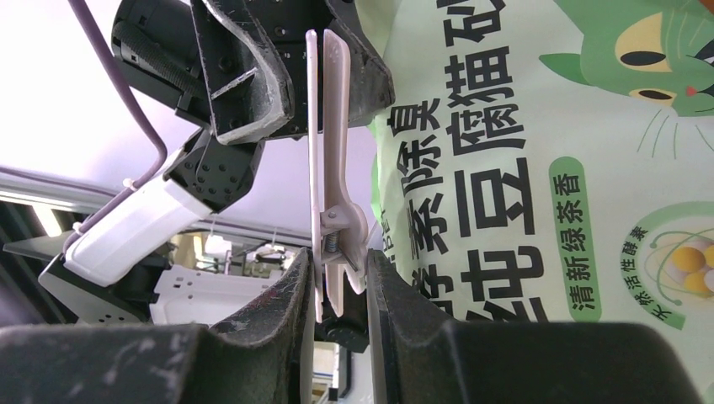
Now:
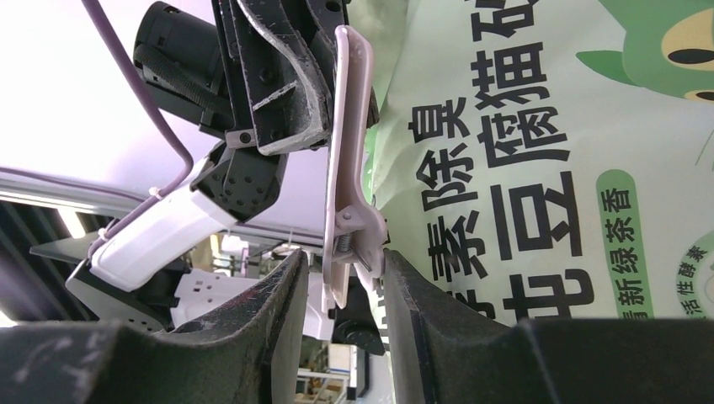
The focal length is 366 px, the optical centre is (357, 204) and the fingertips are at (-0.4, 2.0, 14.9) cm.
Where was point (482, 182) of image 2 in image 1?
[447, 168]
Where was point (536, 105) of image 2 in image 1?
[501, 103]
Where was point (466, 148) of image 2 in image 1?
[435, 139]
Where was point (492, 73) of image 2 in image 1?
[464, 76]
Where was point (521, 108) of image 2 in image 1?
[487, 106]
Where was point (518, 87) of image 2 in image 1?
[486, 88]
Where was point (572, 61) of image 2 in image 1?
[536, 63]
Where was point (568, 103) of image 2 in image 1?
[529, 100]
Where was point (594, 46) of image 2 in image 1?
[555, 49]
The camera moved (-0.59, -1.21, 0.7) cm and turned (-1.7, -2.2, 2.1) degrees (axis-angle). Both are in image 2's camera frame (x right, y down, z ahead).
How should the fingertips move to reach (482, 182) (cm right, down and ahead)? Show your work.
Same point in image 1: (447, 168)
Lens distortion: small
With the camera's turn undone = (447, 168) rotated by (1.7, 2.2, -2.1) degrees = (461, 153)
Shift in y = 153 − 182 = -29 px
Pixels from centre = 153 − 204 = -51 px
Depth = (focal length × move down − pixels from centre × move ahead) ÷ shift = (366 × (-1.21) − (-51) × 0.7) ÷ (-29) = (-442.86 − (-35.7)) ÷ (-29) = -407.16 ÷ (-29) = 14.0 cm
Right of the camera = (x − centre x) × depth ÷ focal length = (482 − 357) × 14.0 ÷ 366 = 4.8 cm
Down from the camera = (y − centre y) × depth ÷ focal length = (182 − 204) × 14.0 ÷ 366 = -0.8 cm
Offset = (right, down, depth) − fingertips = (4.8, -0.8, 14.0) − (-0.4, 2.0, 14.9) = (5.2, -2.8, -0.9) cm
Between the fingers? no
